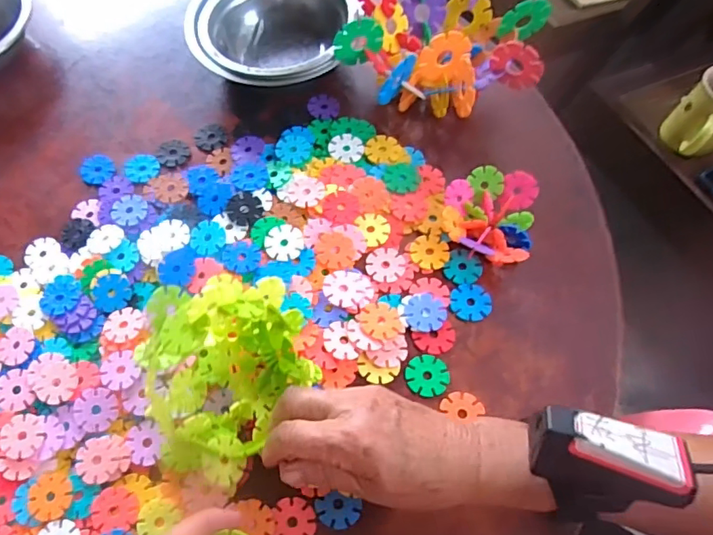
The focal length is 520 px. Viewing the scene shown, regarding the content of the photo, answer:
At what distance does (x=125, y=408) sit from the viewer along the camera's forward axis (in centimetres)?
35.9

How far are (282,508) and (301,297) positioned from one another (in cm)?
15.7

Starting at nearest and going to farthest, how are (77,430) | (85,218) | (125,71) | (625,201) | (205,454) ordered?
(205,454)
(77,430)
(85,218)
(125,71)
(625,201)

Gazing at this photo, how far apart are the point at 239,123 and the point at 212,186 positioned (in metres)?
0.08

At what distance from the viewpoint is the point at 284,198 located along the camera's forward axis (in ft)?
1.49

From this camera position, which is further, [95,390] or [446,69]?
[446,69]

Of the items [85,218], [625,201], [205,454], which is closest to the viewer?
[205,454]

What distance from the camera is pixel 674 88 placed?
0.83 m

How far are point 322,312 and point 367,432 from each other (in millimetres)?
143

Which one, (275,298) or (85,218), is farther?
(85,218)

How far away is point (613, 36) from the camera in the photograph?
92.0 cm

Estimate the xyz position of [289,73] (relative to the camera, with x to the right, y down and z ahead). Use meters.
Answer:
(-0.063, -0.170, 0.480)

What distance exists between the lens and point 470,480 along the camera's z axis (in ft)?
0.96

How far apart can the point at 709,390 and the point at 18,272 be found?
958 millimetres

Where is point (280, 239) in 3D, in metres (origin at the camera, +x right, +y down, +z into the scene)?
(-0.065, -0.022, 0.434)

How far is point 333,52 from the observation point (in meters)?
0.47

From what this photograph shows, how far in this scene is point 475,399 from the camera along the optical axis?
0.39 m

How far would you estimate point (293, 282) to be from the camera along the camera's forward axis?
1.366ft

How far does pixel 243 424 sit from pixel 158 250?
16.7 cm

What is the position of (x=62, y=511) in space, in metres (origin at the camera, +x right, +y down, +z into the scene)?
(-0.203, 0.169, 0.323)

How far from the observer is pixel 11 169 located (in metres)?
0.46

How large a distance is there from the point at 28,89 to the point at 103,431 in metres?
0.37
